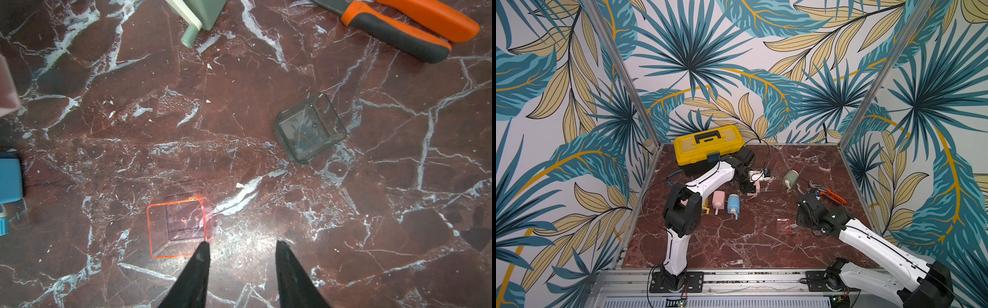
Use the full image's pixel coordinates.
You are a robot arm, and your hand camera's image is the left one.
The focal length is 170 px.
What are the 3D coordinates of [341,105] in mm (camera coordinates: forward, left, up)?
(198, -114, 49)

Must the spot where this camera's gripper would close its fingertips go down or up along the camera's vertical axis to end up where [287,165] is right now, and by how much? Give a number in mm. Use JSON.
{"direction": "up", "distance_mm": 36}

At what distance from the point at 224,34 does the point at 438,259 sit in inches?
13.15

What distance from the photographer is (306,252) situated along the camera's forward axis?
0.634 ft

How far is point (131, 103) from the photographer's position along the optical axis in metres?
0.217

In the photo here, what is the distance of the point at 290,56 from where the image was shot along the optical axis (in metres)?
0.205

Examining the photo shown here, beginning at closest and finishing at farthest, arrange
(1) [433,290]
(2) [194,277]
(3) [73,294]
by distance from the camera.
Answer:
(2) [194,277], (1) [433,290], (3) [73,294]

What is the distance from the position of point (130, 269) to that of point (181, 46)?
10.28 inches

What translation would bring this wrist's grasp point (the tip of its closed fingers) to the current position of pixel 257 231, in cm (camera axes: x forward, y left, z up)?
(10.3, -1.7, -3.5)

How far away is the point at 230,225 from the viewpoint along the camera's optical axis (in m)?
0.201

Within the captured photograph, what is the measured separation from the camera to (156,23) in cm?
21.9

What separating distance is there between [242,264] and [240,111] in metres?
0.166

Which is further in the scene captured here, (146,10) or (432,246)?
(146,10)

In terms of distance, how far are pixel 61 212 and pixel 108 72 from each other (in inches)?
6.94

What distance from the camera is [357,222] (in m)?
0.191

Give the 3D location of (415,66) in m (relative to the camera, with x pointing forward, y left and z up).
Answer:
(0.194, -0.196, 0.089)

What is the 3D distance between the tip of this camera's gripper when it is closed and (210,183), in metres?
0.117

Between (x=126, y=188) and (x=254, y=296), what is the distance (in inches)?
7.57

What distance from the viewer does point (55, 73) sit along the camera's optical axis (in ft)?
0.742

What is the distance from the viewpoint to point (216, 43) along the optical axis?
21.2cm

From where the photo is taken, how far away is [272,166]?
0.201 m

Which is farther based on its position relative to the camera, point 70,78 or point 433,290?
point 70,78

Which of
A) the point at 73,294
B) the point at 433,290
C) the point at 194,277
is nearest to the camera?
the point at 194,277

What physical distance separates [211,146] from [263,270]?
14.5 cm

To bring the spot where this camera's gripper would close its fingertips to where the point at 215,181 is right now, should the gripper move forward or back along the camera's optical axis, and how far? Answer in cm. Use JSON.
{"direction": "forward", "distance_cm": 10.9}

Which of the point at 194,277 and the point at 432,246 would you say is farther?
the point at 432,246

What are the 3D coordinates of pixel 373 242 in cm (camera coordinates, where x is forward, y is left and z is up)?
(18.9, -14.5, -9.2)
